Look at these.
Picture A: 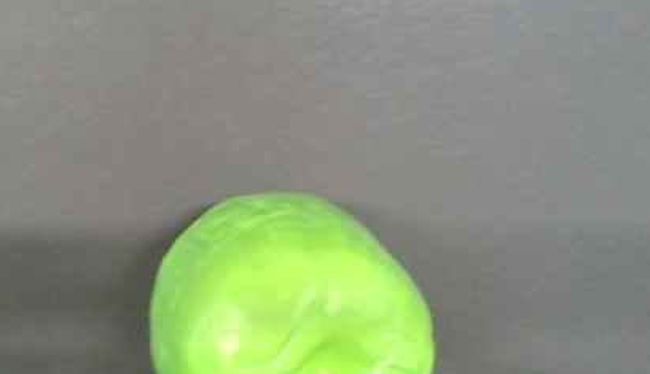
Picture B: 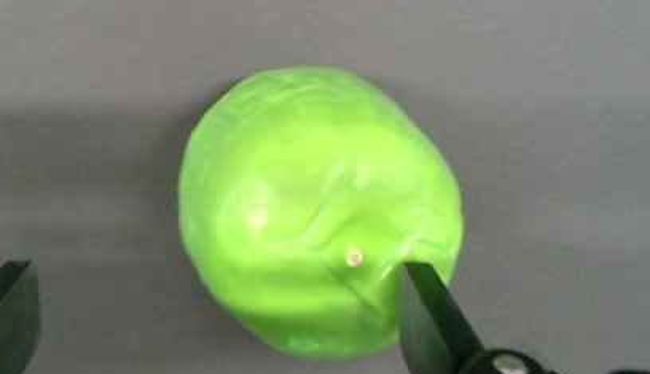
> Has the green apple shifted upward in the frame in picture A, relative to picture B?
No.
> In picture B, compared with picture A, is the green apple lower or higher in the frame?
Higher.
